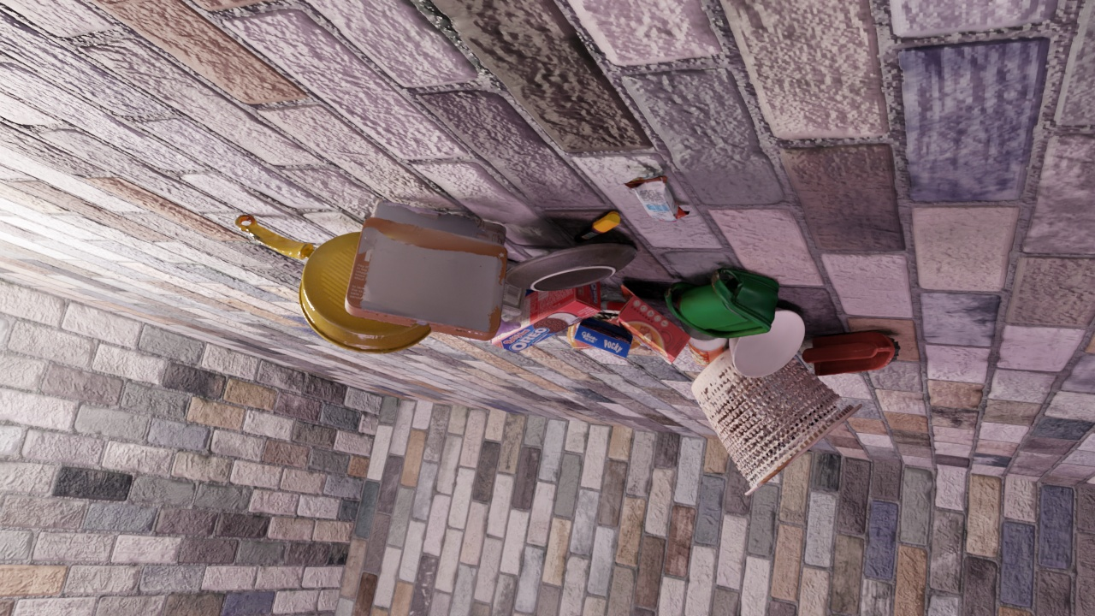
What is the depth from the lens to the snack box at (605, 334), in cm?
123.9
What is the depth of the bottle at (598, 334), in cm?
138.9
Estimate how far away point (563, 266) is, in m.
1.00
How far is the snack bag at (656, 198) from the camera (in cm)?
80.4
